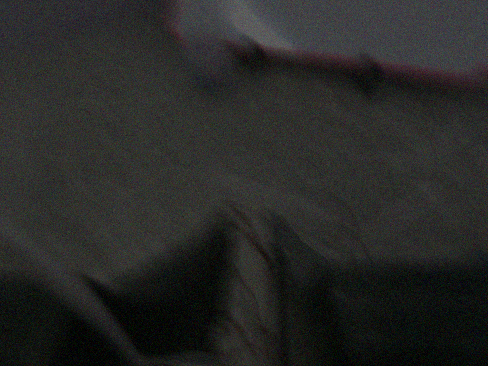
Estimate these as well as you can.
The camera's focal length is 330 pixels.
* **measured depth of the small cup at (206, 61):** 385 mm.
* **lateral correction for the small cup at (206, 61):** Left by 62 mm.
